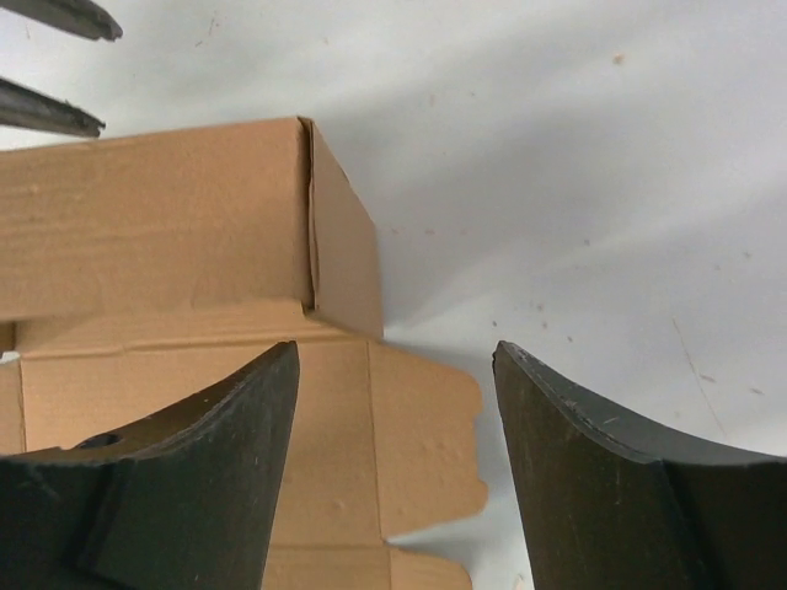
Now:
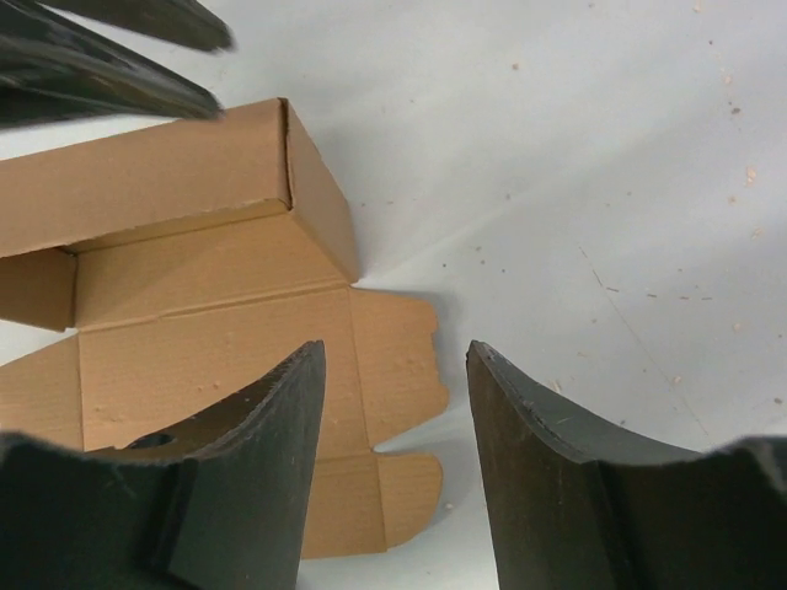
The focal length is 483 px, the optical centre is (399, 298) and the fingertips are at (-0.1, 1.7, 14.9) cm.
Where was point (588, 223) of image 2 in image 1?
[687, 288]
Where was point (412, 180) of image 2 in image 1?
[461, 206]
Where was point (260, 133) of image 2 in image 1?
[271, 175]
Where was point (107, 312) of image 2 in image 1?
[57, 337]
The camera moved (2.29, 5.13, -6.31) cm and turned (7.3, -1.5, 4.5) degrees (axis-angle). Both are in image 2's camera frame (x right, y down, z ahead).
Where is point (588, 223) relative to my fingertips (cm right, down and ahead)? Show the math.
Same point in image 1: (687, 288)
Lens distortion: small
Corrected for the turn = (687, 288) rotated by (-7.3, 1.5, -4.5) degrees = (706, 326)
Parallax in x = 706 - 588 = 118 px
Pixels from centre = 706 - 399 = 307 px
Depth = (focal length × move right - pixels from centre × move ahead) / parallax = (483 × 2.29 - 307 × (-6.31)) / 118 = (1106.07 - (-1937.17)) / 118 = 3043.24 / 118 = 25.8 cm
Right of the camera = (x - centre x) × depth / focal length = (588 - 399) × 25.8 / 483 = 10.1 cm
Down from the camera = (y - centre y) × depth / focal length = (223 - 298) × 25.8 / 483 = -4.0 cm
Offset = (right, down, depth) - fingertips = (10.1, -4.0, 25.8) - (-0.1, 1.7, 14.9) = (10.2, -5.7, 10.9) cm
Between the fingers? no
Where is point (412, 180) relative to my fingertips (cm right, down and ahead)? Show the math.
Same point in image 1: (461, 206)
Lens distortion: small
Corrected for the turn = (461, 206) rotated by (-7.3, 1.5, -4.5) degrees = (468, 263)
Parallax in y = 263 - 180 = 83 px
Pixels from centre = 263 - 298 = -35 px
Depth = (focal length × move down - pixels from centre × move ahead) / parallax = (483 × 5.13 - (-35) × (-6.31)) / 83 = (2477.79 - 220.85) / 83 = 2256.94 / 83 = 27.2 cm
Right of the camera = (x - centre x) × depth / focal length = (412 - 399) × 27.2 / 483 = 0.7 cm
Down from the camera = (y - centre y) × depth / focal length = (180 - 298) × 27.2 / 483 = -6.6 cm
Offset = (right, down, depth) - fingertips = (0.7, -6.6, 27.2) - (-0.1, 1.7, 14.9) = (0.8, -8.3, 12.3) cm
Between the fingers? no
